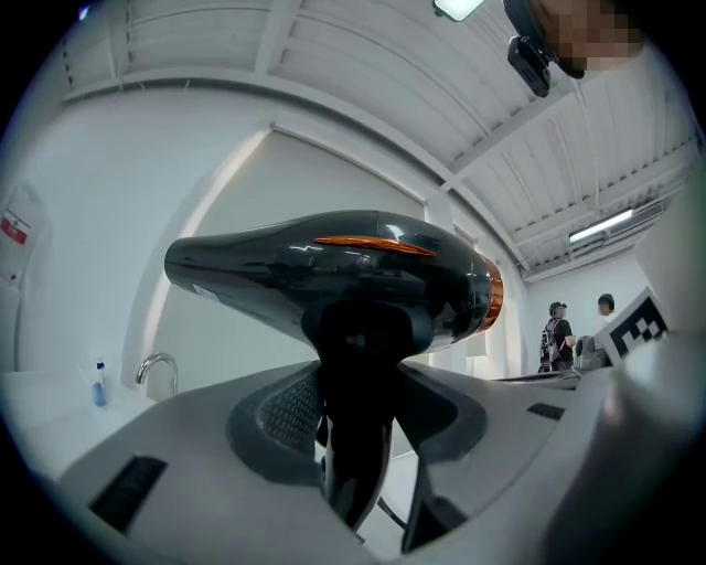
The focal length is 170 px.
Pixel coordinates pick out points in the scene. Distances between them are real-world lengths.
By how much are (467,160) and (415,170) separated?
55.1 centimetres

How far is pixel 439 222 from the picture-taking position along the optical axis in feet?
4.356

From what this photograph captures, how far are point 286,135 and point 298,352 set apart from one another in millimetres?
1413

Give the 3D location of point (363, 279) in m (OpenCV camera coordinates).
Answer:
(0.004, -0.001, 0.067)

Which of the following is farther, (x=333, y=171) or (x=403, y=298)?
(x=333, y=171)

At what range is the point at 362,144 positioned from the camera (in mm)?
1039

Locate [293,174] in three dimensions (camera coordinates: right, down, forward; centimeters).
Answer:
(-36.7, -65.0, 87.8)

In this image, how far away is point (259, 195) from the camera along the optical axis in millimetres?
751

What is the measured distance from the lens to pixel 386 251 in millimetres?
69

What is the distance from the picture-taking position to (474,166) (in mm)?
1172

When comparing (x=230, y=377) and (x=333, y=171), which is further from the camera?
(x=333, y=171)

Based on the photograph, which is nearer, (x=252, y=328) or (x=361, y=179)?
(x=252, y=328)

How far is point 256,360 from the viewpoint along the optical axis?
57.9cm

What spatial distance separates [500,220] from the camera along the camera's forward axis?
179.3cm

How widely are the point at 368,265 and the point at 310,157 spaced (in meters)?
1.285

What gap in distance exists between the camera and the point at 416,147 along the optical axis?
3.610ft

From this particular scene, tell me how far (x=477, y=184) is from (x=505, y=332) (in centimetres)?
176.8
